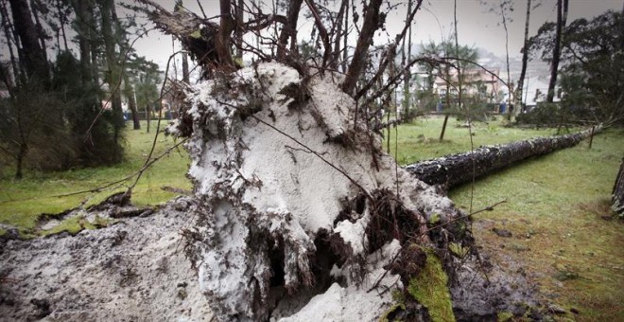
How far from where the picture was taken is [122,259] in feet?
8.48

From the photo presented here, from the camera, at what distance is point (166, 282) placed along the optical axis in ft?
7.63

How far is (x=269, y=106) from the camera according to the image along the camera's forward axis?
2.50m

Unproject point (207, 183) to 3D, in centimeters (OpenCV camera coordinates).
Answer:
(-75, 16, 218)

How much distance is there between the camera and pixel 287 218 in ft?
5.92

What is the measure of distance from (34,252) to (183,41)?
92.1 inches

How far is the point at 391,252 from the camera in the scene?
1900mm

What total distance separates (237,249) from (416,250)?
1.10 metres

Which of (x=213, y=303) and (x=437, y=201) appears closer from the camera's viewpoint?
(x=213, y=303)

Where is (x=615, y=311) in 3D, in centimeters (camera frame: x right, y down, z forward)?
(207, 102, 207)

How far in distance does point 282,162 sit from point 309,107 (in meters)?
0.61

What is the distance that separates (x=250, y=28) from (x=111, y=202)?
8.53 ft

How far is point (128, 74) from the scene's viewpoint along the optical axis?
471 inches

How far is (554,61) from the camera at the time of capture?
15062 millimetres

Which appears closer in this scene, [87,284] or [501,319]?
[501,319]

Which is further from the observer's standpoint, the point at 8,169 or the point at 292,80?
the point at 8,169

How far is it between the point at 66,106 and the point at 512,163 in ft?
31.3

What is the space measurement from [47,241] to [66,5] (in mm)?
16906

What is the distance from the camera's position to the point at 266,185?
78.5 inches

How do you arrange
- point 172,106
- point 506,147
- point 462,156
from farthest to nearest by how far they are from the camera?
point 506,147 > point 462,156 > point 172,106

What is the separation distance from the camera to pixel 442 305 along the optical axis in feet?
5.13

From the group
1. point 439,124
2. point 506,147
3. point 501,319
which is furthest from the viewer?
point 439,124

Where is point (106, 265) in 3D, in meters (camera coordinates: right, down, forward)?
(-1.68, 0.85, 2.48)
